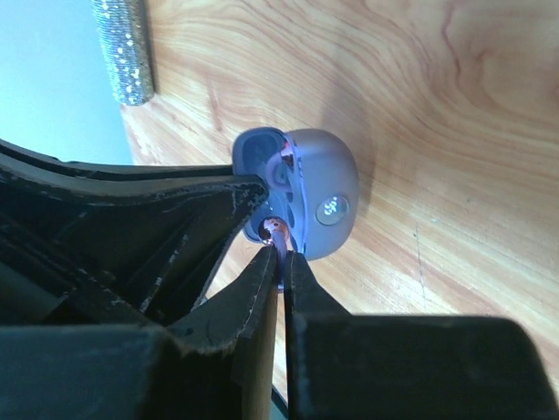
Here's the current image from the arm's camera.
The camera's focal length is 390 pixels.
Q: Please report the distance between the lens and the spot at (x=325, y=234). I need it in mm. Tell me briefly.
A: About 175 millimetres.
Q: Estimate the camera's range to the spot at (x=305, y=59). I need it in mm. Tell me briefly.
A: 194 millimetres or so.
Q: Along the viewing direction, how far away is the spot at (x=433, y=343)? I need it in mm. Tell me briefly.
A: 32 millimetres, roughly.
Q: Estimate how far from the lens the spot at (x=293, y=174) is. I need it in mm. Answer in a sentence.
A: It's roughly 163 millimetres from the lens.
